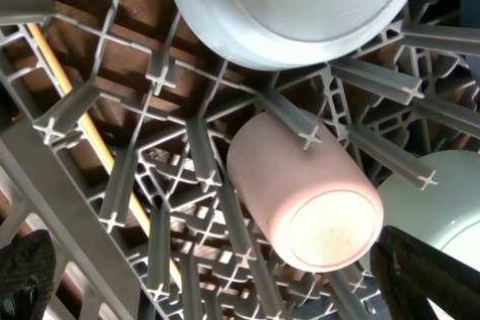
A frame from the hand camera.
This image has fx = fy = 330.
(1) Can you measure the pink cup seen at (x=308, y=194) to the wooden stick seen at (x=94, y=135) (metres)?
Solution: About 0.144 m.
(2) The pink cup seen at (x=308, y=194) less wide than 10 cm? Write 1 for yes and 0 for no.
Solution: 1
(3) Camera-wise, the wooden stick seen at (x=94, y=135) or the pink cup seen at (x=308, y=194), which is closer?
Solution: The pink cup.
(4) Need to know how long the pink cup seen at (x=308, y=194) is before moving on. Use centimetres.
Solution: About 9.9 cm.
